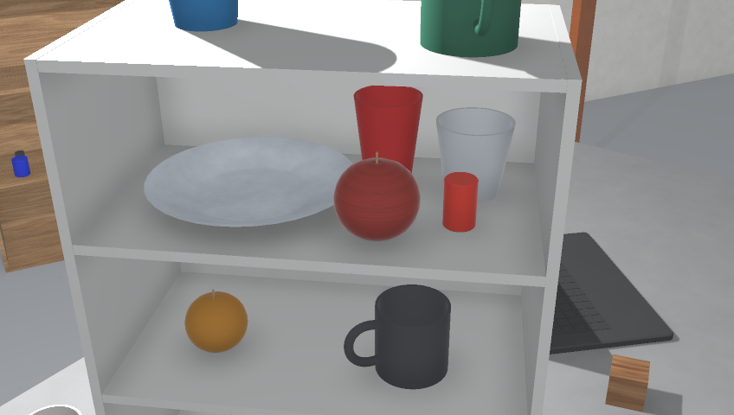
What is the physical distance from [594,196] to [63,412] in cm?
111.1

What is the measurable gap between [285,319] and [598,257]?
68.2cm

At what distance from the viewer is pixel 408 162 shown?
85.2cm

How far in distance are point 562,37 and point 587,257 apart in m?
0.762

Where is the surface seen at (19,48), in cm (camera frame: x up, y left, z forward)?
(49.9, 109.1, 257.1)

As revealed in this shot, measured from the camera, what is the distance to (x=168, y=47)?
0.707 meters

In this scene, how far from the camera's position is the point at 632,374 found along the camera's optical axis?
3.541 ft

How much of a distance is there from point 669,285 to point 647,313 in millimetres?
120

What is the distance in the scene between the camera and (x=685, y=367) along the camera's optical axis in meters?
1.168

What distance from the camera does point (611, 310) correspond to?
1275mm

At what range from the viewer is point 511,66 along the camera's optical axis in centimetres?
65.6

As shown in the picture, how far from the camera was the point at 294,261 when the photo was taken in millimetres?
733

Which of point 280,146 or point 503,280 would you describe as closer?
point 503,280

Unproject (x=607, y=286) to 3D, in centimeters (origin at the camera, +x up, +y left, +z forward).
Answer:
(-12.9, -39.2, 133.7)

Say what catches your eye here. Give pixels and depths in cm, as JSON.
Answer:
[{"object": "plate", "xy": [247, 181], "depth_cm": 86.9}, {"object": "cup", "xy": [476, 149], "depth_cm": 79.3}]

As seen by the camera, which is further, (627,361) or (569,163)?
(627,361)

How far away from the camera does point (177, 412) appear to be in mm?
1071

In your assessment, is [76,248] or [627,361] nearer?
[76,248]
